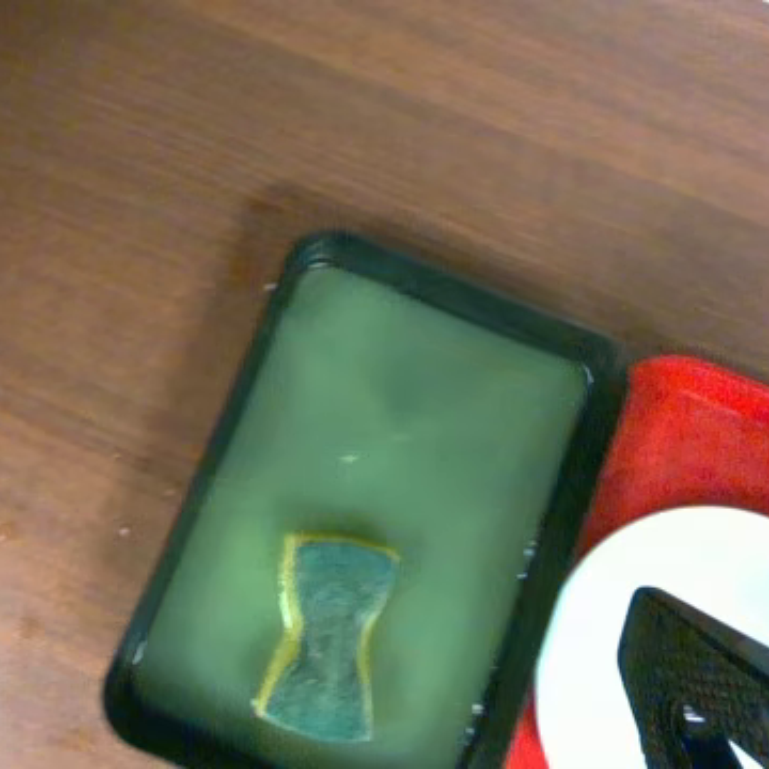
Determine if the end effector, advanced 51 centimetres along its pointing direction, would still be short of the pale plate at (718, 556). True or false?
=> False
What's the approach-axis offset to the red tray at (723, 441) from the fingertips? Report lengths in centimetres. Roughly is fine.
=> About 26 centimetres
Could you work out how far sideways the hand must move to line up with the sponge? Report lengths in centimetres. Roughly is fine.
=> Right by 3 centimetres
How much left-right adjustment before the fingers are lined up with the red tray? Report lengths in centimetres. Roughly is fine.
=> Right by 25 centimetres
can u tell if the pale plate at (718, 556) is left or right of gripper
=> Right
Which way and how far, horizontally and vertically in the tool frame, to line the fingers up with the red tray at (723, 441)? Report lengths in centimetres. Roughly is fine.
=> Right by 25 centimetres, then down by 13 centimetres
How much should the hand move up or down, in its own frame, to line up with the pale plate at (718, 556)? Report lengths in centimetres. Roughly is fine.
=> Down by 18 centimetres
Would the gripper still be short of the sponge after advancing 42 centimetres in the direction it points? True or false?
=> False
